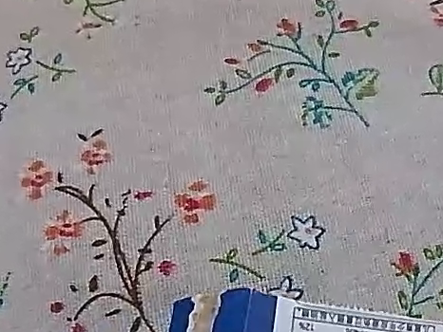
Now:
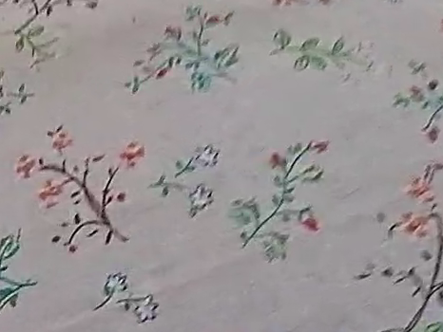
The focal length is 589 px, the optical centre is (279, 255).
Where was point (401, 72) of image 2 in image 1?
out of view
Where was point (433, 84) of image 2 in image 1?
out of view
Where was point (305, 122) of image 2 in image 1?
out of view
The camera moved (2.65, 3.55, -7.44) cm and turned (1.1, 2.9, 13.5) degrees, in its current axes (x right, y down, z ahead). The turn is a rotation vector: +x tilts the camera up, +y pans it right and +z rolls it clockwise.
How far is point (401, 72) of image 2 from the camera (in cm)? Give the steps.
In image 1: out of view, so can't triangulate
Depth by eye ≈ 24.8 cm
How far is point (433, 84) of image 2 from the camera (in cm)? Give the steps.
In image 1: out of view, so can't triangulate
Depth by eye ≈ 24.6 cm
